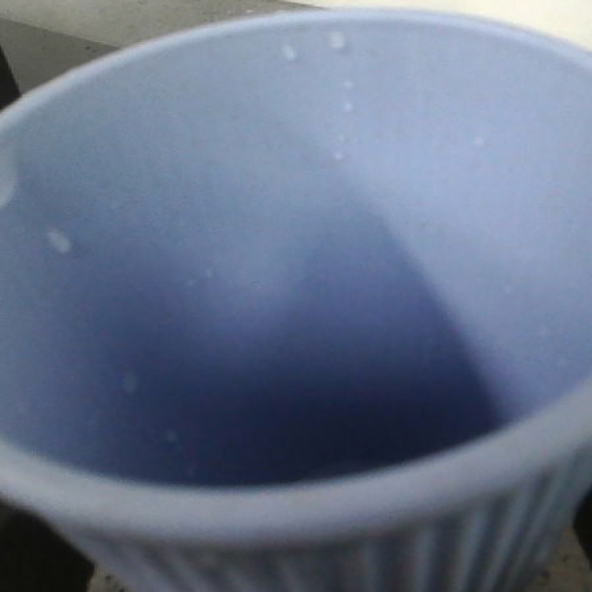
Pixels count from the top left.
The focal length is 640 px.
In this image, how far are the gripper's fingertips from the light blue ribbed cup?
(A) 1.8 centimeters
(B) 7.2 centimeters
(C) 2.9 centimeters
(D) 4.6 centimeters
C

